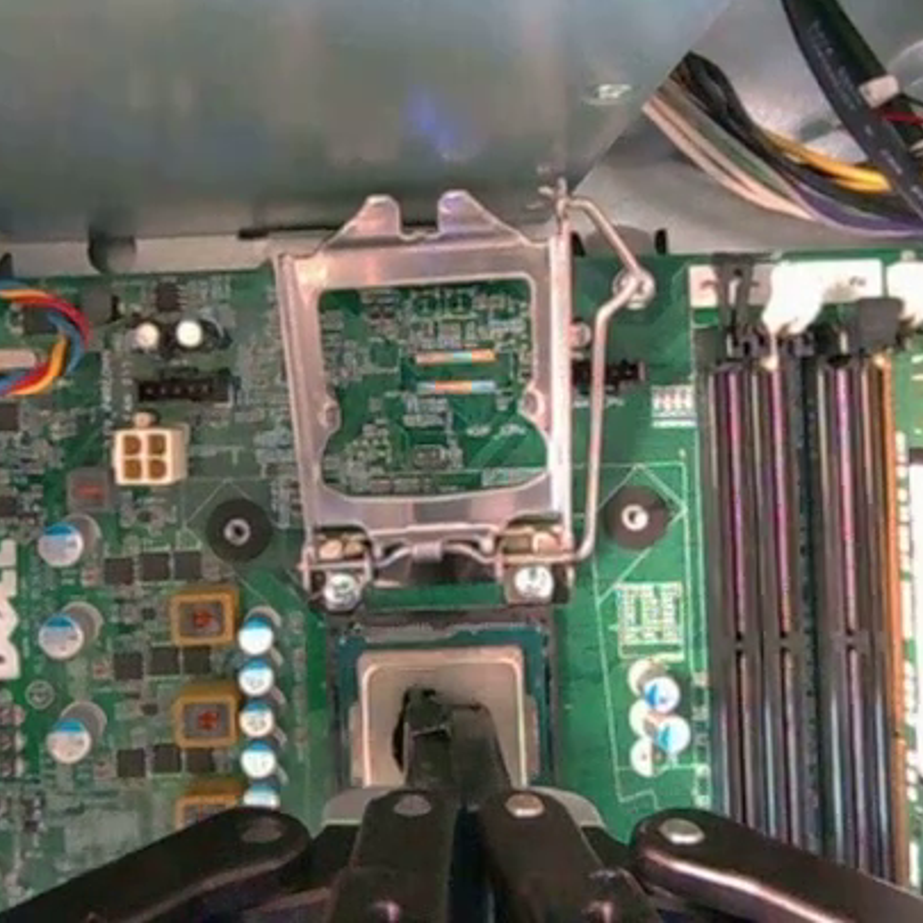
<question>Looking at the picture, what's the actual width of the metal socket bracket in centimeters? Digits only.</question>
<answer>4.8</answer>
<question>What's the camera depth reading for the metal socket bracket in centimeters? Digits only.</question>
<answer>16.8</answer>
